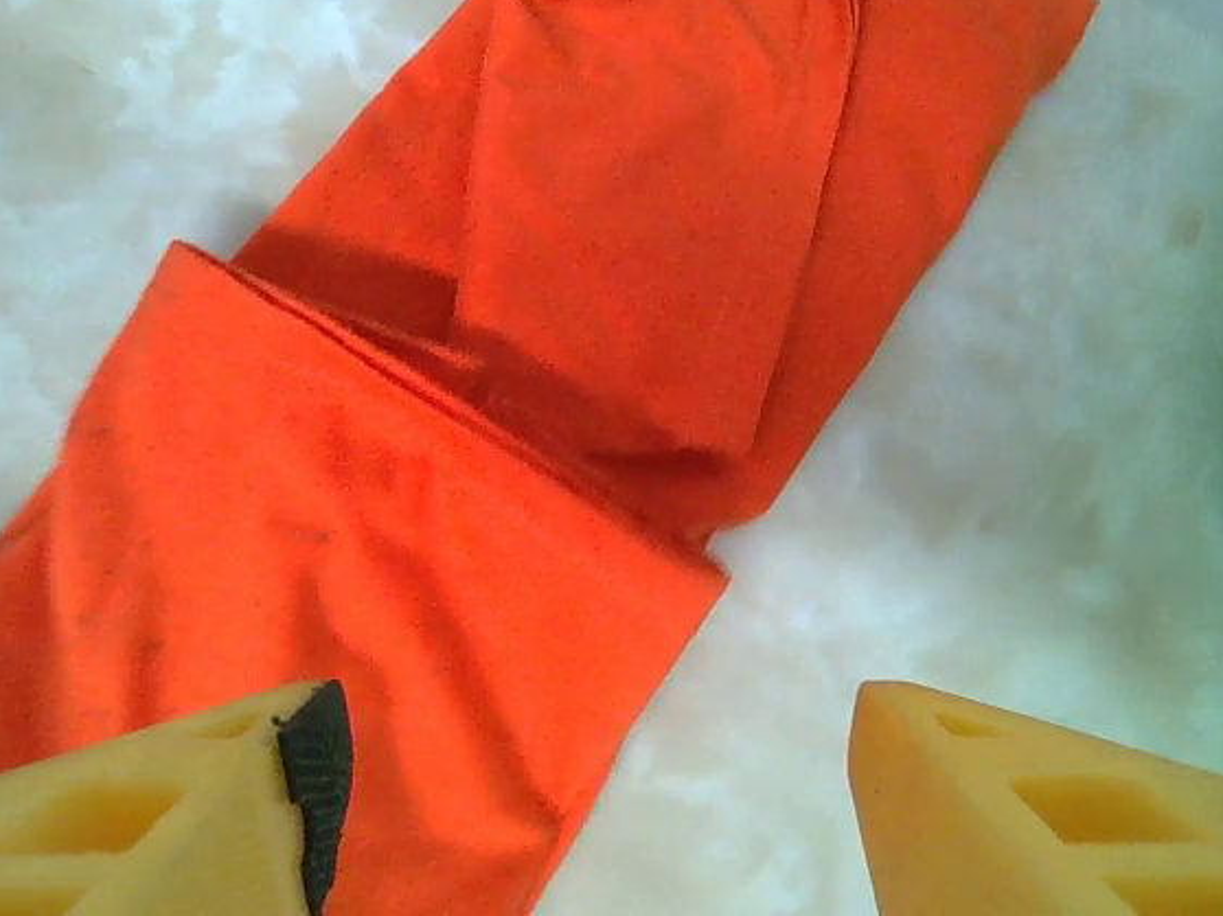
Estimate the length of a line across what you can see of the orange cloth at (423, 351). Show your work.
True span ~ 15.3 cm
Opposite edges: (251, 242), (708, 532)
Span in the image = sqrt((708 - 251)**2 + (532 - 242)**2) = 541 px
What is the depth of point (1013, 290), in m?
0.276
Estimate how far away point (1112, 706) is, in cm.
24.5
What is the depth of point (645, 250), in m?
0.243
